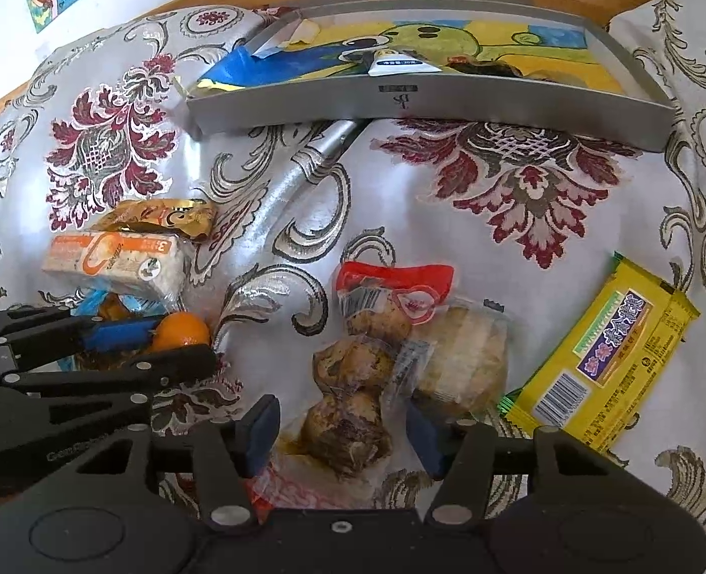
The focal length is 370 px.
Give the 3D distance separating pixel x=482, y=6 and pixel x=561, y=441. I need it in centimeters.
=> Around 45.0 cm, point to point.
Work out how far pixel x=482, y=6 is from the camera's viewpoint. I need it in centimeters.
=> It's roughly 32.7 cm from the lens.
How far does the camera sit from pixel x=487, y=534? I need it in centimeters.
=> About 4.8 cm from the camera.
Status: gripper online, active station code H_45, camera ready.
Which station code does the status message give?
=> The active station code is H_45.
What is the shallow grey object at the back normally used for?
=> Holding or carrying things
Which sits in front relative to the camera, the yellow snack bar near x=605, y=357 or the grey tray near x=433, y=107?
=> The yellow snack bar is closer.
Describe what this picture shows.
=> Several packaged snacks, a small round orange item and a shallow grey tray sit on a patterned cloth, with black robot gripper parts in the foreground.
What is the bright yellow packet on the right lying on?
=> A patterned cloth
